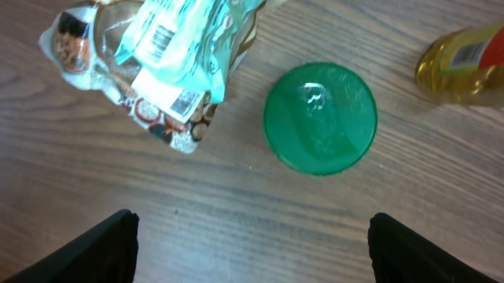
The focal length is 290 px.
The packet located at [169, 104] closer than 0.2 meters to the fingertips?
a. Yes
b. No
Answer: a
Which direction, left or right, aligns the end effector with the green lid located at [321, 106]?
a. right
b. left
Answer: a
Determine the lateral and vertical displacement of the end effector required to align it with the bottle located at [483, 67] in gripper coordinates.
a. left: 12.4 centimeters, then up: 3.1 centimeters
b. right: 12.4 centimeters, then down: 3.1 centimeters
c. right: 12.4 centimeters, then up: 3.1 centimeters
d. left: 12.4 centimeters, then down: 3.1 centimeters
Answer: c
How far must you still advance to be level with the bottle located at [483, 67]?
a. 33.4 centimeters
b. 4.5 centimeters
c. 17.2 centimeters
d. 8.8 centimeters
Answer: d
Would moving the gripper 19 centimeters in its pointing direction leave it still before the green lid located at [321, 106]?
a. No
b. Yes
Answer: a
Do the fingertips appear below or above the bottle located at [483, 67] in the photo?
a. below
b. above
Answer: a
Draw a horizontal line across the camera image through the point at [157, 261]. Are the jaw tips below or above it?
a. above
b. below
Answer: a
